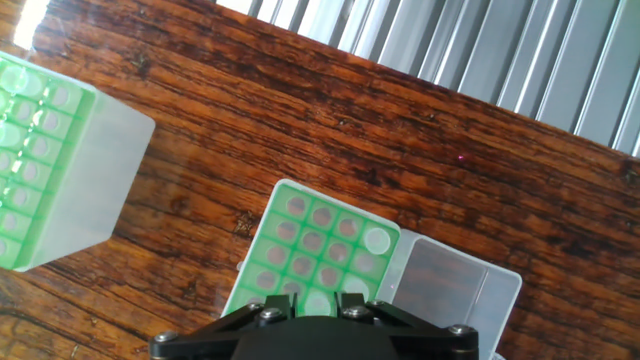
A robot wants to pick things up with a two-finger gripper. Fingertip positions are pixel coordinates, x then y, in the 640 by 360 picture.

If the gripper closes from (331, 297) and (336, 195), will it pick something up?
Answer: No

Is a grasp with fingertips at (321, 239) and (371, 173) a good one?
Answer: No

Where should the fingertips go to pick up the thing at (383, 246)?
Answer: [[361, 270], [395, 211]]

